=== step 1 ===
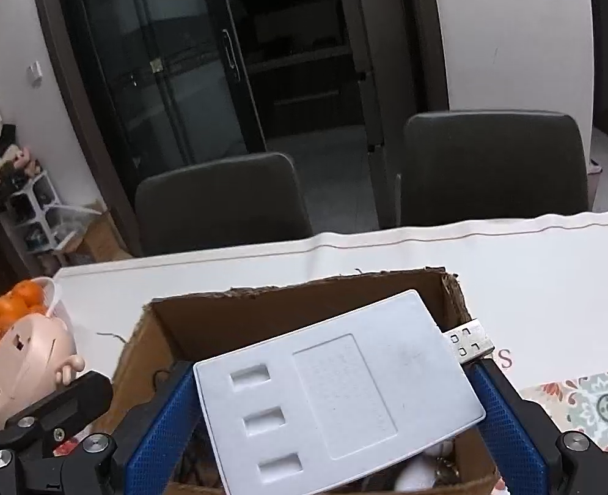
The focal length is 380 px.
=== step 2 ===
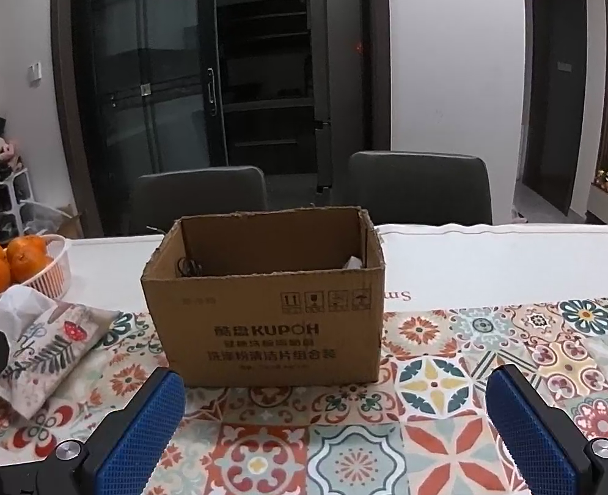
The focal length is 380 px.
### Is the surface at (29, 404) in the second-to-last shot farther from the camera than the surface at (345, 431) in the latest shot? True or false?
False

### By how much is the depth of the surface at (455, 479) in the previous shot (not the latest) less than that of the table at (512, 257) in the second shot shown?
392 mm

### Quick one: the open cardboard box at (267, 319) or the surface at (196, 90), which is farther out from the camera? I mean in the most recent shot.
The surface at (196, 90)

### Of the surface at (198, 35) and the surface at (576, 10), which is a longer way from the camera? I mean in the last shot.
The surface at (576, 10)

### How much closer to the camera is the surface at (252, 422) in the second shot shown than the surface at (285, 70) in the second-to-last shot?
2619 mm

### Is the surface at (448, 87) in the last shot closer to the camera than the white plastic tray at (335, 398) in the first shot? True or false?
False

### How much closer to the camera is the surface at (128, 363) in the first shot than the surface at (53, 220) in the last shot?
1368 mm

